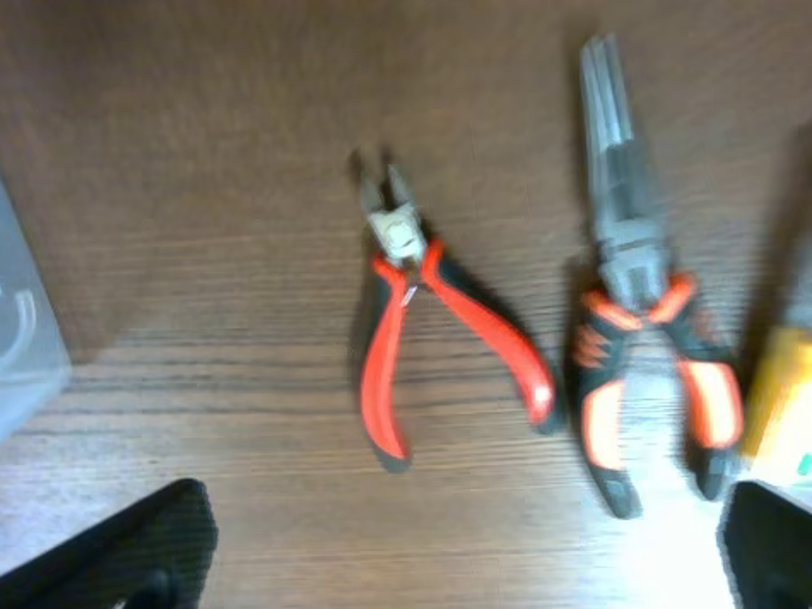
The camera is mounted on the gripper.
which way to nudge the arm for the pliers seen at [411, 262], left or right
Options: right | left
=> left
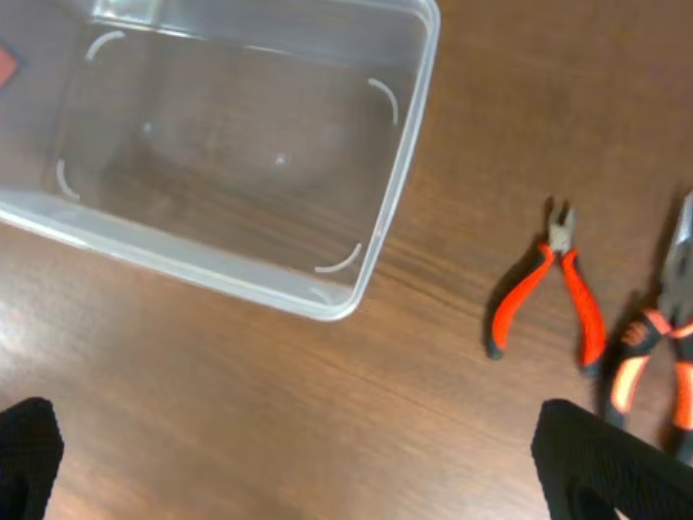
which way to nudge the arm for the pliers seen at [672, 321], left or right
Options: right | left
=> right
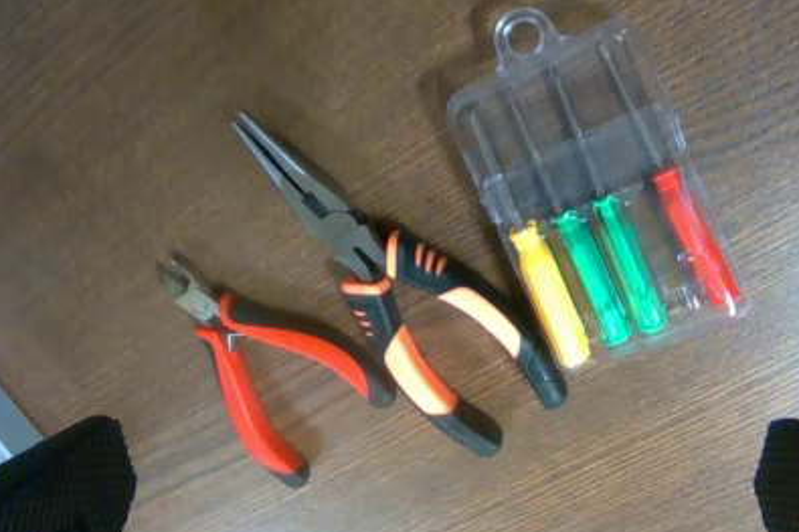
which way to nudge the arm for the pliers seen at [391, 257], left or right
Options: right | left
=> left
